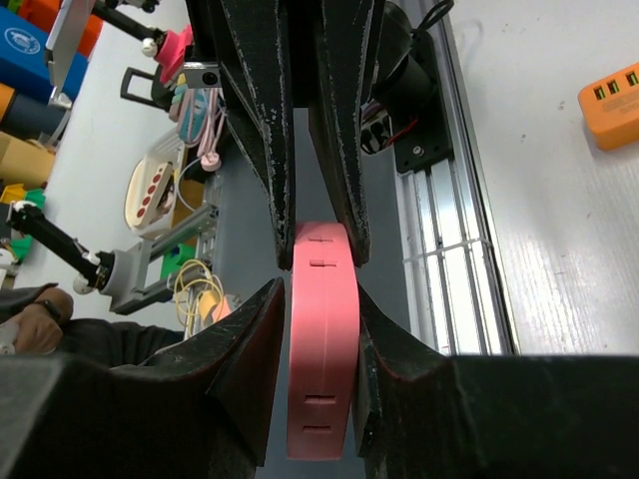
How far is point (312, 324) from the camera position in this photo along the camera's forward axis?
94 millimetres

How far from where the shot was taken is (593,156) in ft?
1.093

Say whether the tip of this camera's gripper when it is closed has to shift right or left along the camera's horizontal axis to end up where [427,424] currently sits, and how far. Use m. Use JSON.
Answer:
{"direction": "right", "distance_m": 0.016}

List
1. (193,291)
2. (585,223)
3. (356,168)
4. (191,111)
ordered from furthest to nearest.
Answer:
(191,111) → (193,291) → (585,223) → (356,168)

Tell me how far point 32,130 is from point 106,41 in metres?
0.747

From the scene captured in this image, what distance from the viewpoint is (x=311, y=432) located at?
0.106 meters

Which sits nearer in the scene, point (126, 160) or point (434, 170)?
point (434, 170)

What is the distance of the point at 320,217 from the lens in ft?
1.827

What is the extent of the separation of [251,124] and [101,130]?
6.923 ft

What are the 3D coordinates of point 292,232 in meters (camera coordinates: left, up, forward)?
(0.011, 0.002, 0.119)

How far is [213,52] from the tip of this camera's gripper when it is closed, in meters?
0.101

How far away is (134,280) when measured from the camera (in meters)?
0.899

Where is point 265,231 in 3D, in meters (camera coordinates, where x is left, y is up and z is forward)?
(0.103, 0.011, 0.648)

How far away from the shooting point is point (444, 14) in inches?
18.43

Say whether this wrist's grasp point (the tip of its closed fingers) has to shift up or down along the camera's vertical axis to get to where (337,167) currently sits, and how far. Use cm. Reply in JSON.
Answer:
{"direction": "up", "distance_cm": 3.9}

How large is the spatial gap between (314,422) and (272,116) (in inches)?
3.34

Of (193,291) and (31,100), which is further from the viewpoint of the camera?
(31,100)

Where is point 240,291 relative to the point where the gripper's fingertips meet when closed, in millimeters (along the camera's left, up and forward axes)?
(139, -71, 498)

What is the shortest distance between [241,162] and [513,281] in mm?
585

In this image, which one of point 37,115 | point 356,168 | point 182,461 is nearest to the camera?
point 182,461

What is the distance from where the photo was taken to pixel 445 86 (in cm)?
46.4

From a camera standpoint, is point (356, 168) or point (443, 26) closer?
point (356, 168)

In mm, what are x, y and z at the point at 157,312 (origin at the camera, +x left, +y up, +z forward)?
(459, -203, 1052)

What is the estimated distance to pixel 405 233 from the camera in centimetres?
44.6

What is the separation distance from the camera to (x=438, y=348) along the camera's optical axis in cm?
37.6

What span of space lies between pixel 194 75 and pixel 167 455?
14.3cm

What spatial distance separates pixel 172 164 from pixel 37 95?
144.6 cm
